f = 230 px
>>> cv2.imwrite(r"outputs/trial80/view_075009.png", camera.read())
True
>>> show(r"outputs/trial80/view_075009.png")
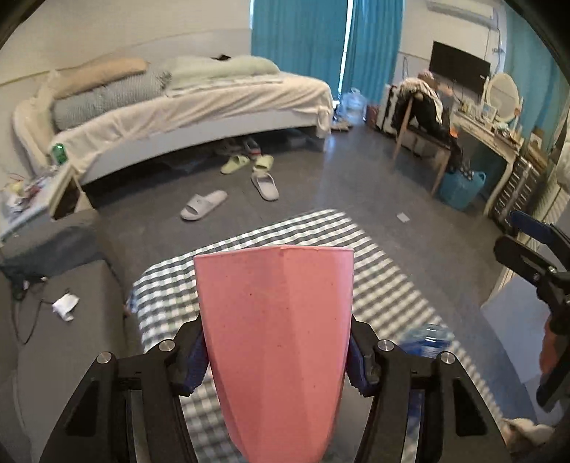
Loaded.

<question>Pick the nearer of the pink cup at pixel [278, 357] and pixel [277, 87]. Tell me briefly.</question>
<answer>The pink cup at pixel [278, 357] is closest.</answer>
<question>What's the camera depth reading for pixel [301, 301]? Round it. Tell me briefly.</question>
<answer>The camera is 7 cm from pixel [301, 301].</answer>
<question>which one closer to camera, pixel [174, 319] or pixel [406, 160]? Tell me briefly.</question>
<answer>It looks like pixel [174, 319] is nearer.</answer>
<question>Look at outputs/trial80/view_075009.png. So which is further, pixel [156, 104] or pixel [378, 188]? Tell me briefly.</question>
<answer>That would be pixel [378, 188].</answer>
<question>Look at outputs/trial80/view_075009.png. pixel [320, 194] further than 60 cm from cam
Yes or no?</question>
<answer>yes</answer>
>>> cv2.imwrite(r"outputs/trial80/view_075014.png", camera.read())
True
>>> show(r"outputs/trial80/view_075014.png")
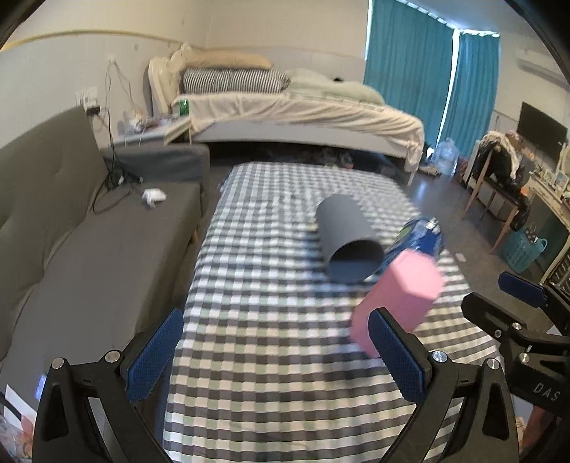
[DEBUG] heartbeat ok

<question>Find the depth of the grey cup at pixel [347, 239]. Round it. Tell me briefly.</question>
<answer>Depth: 23 cm.</answer>
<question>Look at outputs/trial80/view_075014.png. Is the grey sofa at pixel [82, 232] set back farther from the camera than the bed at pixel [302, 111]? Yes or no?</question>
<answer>no</answer>
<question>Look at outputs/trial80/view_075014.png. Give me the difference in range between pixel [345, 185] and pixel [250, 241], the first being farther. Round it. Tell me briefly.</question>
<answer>Around 17 cm deeper.</answer>
